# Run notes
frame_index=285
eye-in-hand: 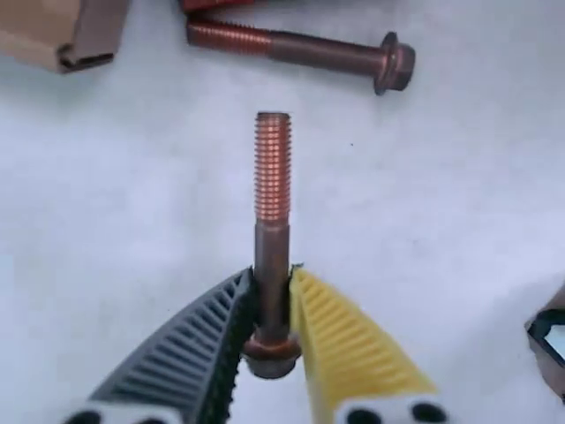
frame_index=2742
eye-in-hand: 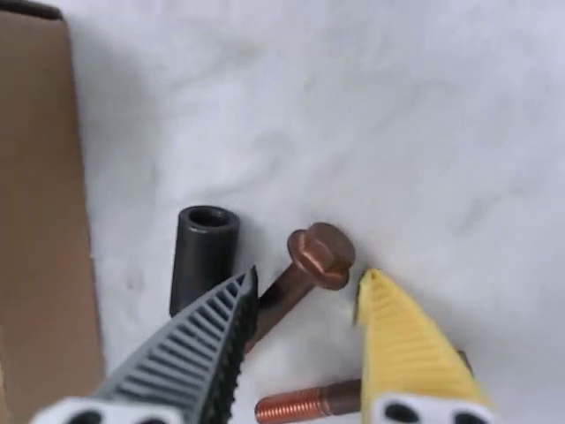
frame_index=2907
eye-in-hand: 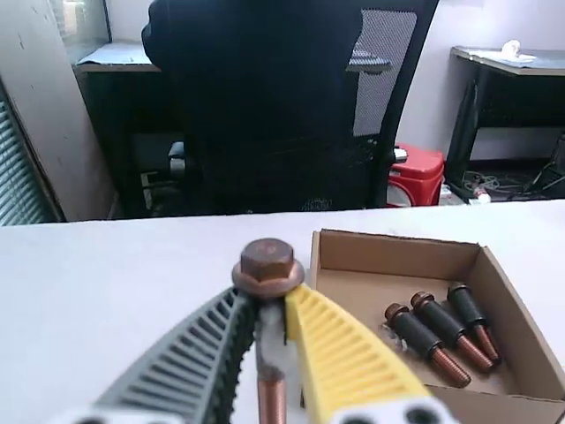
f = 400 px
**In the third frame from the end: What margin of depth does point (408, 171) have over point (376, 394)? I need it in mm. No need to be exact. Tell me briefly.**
It's 92 mm farther away.

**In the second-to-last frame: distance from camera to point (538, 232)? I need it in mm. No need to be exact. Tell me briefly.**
Around 120 mm.

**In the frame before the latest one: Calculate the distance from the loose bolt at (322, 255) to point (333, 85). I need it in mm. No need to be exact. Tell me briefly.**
Just about 51 mm.

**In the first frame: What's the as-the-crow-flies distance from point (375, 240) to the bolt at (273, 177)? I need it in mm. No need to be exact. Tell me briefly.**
87 mm

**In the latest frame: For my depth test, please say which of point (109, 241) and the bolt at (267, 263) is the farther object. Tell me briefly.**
The more distant is point (109, 241).

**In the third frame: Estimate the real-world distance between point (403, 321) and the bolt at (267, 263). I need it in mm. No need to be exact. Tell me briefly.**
It's about 226 mm.

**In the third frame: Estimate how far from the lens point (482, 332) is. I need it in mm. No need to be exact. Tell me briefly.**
303 mm from the camera.

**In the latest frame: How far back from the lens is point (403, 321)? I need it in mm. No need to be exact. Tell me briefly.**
I'd estimate 310 mm.

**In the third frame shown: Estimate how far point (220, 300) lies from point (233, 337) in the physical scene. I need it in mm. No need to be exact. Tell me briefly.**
That's roughly 16 mm.

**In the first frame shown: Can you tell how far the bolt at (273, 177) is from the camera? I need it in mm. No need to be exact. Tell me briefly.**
Looks like 119 mm.

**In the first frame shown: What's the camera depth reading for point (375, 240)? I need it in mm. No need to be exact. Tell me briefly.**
Estimated at 189 mm.

